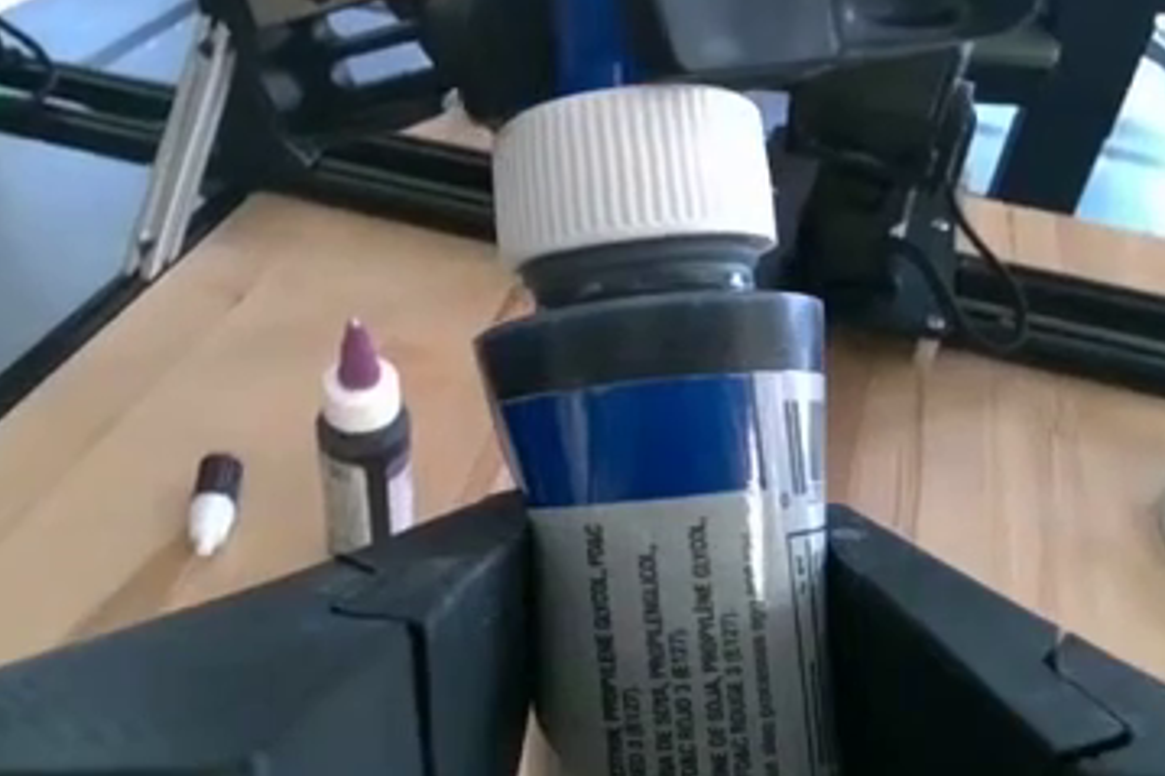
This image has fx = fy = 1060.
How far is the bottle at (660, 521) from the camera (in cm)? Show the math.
Physical size ≈ 2.6 cm
Endpoints: (533, 533), (821, 507)
Apparent size = √((821 - 533)² + (533 - 507)²) = 289 px
Depth = focal length · physical size / apparent size = 1060 · 2.6 / 289 = 9.5 cm
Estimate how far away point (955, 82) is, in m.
0.54
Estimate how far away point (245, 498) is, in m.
0.46
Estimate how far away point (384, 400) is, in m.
0.38
